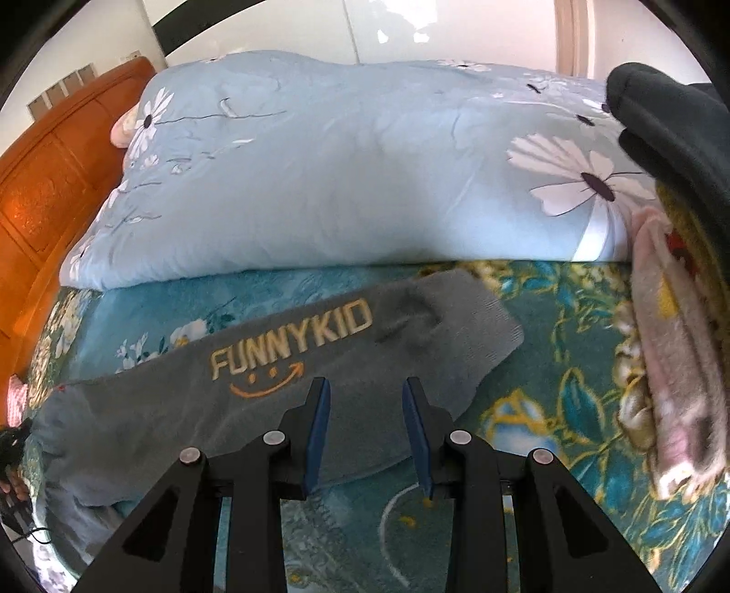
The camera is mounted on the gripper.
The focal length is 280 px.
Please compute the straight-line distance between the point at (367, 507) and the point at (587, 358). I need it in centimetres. 19.6 centimetres
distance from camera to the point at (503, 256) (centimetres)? 22.3 centimetres
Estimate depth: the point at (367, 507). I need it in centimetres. 15.0 centimetres
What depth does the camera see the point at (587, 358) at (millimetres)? 165 millimetres
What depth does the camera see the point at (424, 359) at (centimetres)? 19.5 centimetres
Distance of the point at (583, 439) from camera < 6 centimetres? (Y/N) N
